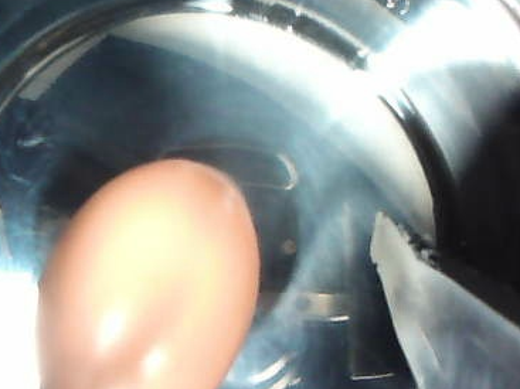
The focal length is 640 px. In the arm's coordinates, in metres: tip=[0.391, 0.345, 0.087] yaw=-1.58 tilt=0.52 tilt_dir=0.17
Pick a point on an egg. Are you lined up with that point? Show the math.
Egg: at (148, 294)
Spot straight below the gripper: (170, 244)
Error right in the picture ≈ -0.002 m
Error up in the picture ≈ -0.008 m
Picture right, in the arm's axes = (cos(yaw), sin(yaw)) = (cos(-1.58), sin(-1.58)) = (-0.009, -1.000)
Picture up, in the arm's axes = (-sin(yaw), cos(yaw)) = (1.000, -0.009)
Move = error right × picture right + error up × picture up = -0.002 × (-0.009, -1.000) + (-0.008) × (1.000, -0.009) = (-0.008, 0.002) m
New position = tip + move = (0.391, 0.345) + (-0.008, 0.002) = (0.383, 0.347) m
Length of the move = √((-0.008)² + 0.002²) = 0.008 m
Lined up (within 0.02 m)? 0.008 < 0.02, so yes
